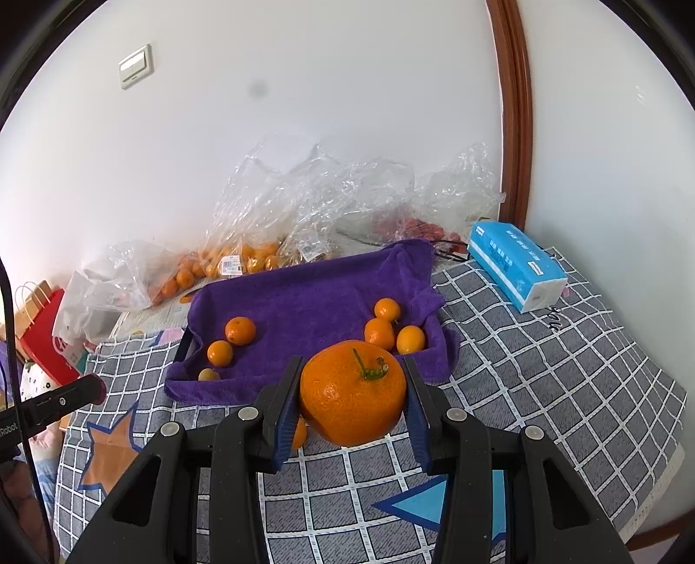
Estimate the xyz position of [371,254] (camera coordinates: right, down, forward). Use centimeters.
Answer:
(3.0, -6.5, 41.5)

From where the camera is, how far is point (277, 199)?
0.458m

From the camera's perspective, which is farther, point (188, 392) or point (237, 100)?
point (237, 100)

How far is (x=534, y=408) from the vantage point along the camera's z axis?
8.21 inches

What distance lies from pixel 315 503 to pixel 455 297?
30.8 cm

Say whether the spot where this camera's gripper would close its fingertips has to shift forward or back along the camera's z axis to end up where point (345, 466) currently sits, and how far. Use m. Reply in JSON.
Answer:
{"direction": "forward", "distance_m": 0.078}

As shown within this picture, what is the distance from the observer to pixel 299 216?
452 mm

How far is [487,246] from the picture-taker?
363mm

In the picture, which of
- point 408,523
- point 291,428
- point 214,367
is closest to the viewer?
point 291,428

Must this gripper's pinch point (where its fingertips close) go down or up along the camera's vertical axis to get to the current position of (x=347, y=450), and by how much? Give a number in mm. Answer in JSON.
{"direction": "down", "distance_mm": 108}

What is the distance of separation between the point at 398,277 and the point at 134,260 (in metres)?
0.431

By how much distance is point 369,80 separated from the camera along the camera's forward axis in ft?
1.278

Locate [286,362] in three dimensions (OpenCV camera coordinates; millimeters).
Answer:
(-79, 80, 309)

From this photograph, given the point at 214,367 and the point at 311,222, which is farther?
the point at 311,222

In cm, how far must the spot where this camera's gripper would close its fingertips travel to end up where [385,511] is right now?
14.7

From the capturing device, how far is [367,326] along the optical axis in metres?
0.297

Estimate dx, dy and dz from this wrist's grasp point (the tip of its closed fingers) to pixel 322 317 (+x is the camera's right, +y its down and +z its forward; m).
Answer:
(-0.042, -0.007, 0.230)

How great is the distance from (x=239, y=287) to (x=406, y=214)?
29.7cm

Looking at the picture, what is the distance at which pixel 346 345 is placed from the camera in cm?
10.3

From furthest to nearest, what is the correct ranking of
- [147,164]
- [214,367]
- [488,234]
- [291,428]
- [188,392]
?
[147,164]
[488,234]
[214,367]
[188,392]
[291,428]

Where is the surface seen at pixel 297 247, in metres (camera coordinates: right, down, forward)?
(-0.093, -0.082, 0.442)

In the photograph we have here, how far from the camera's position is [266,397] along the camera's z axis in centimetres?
8.6

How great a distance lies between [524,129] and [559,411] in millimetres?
564

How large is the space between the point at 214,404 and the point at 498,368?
1.081ft

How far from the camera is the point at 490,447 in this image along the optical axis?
0.059 metres

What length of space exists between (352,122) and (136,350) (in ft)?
1.907

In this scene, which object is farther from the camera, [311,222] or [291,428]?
[311,222]
